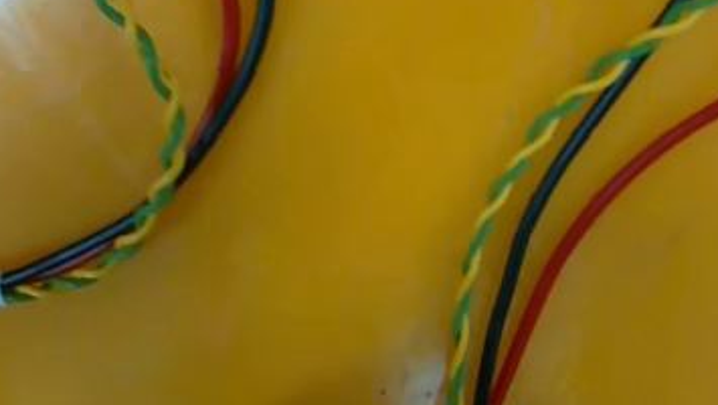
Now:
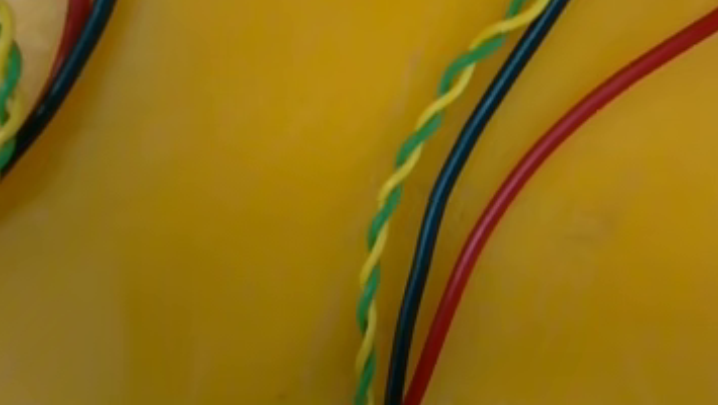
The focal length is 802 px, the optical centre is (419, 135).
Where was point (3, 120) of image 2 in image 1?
[166, 167]
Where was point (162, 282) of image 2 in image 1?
[287, 295]
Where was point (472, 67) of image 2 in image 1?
[556, 121]
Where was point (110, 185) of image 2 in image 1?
[247, 215]
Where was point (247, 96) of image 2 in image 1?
[365, 143]
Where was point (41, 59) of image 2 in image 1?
[194, 113]
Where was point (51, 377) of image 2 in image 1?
[191, 373]
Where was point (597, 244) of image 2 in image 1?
[660, 268]
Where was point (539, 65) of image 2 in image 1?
[613, 119]
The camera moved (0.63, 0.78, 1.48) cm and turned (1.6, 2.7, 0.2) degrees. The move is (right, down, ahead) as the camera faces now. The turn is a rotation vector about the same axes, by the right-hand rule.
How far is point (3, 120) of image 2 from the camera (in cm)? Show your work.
Match in image 1: (166, 167)
Lens distortion: small
Corrected for the turn = (166, 167) rotated by (-1.6, -2.7, -0.2) degrees = (124, 191)
Parallax in x = 124 − 3 = 121 px
Pixels from centre = 124 − 419 = -295 px
Depth = (focal length × move right − pixels from centre × move ahead) / parallax = (802 × 0.63 − (-295) × 1.48) / 121 = (505.26 − (-436.6)) / 121 = 941.86 / 121 = 7.8 cm
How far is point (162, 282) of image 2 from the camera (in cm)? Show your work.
Match in image 1: (287, 295)
Lens distortion: small
Corrected for the turn = (287, 295) rotated by (-1.6, -2.7, -0.2) degrees = (248, 321)
Parallax in x = 248 − 162 = 86 px
Pixels from centre = 248 − 419 = -171 px
Depth = (focal length × move right − pixels from centre × move ahead) / parallax = (802 × 0.63 − (-171) × 1.48) / 86 = (505.26 − (-253.08)) / 86 = 758.34 / 86 = 8.8 cm
